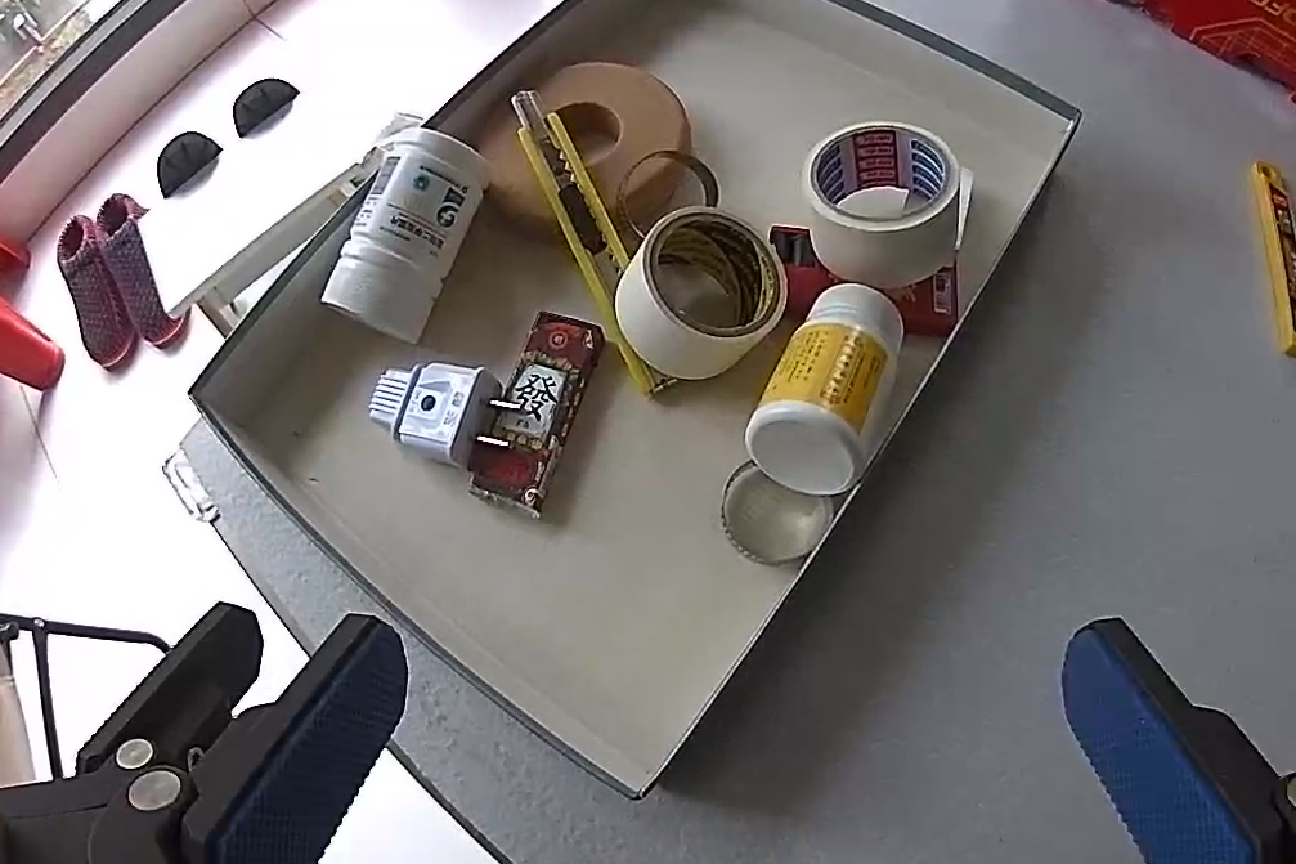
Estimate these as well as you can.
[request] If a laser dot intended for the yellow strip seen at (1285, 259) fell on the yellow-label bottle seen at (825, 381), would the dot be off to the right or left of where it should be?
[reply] left
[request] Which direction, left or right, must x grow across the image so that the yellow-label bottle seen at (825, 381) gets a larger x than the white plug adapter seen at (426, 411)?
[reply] right
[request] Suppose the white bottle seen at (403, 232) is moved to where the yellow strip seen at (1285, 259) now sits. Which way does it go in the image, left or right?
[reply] right
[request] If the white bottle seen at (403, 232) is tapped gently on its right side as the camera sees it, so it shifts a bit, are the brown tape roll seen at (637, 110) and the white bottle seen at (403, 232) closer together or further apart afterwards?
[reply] further apart
